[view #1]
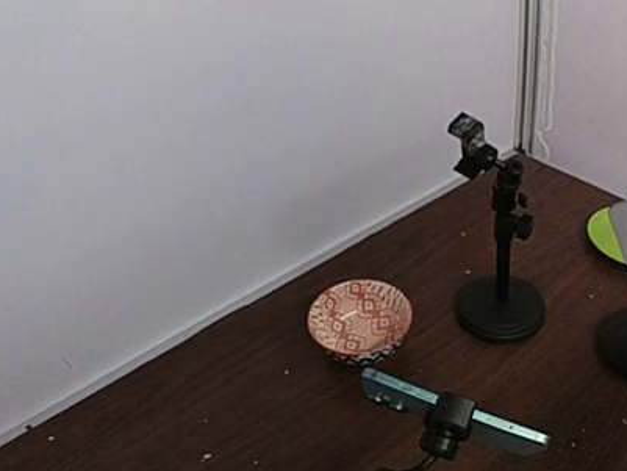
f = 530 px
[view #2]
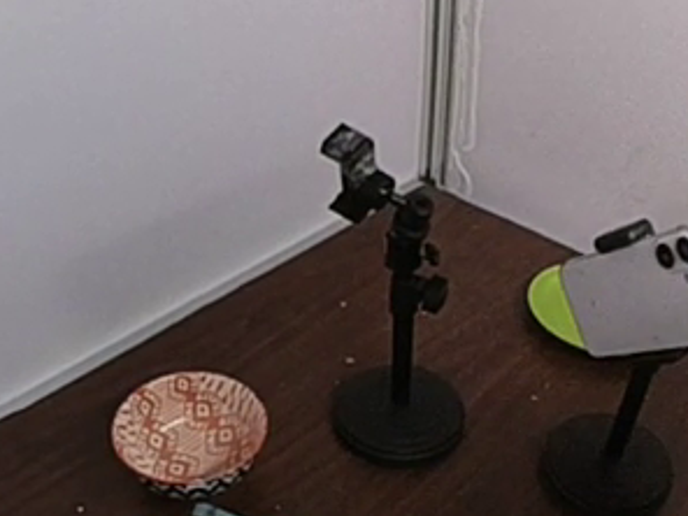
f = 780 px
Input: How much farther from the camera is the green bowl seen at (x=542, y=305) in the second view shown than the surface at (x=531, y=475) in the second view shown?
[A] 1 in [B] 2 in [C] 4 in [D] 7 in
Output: [D] 7 in
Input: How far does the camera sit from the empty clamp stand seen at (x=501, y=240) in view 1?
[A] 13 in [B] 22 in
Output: [B] 22 in
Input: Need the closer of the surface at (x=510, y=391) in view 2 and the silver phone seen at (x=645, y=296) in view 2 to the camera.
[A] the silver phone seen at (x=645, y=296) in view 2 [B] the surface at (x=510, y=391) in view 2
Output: [A] the silver phone seen at (x=645, y=296) in view 2
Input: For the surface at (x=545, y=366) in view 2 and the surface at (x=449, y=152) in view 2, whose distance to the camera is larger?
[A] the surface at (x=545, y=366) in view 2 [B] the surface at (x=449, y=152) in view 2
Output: [B] the surface at (x=449, y=152) in view 2
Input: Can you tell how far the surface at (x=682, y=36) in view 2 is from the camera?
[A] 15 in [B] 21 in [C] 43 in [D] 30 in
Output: [D] 30 in
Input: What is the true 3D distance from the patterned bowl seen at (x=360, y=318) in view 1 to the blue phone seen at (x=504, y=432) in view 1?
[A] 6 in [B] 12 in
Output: [B] 12 in
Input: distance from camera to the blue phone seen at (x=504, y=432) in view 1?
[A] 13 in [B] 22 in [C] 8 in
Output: [A] 13 in
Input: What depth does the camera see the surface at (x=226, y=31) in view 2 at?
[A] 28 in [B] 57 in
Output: [A] 28 in
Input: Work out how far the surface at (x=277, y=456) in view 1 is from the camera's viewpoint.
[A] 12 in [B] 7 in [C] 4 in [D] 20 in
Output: [D] 20 in
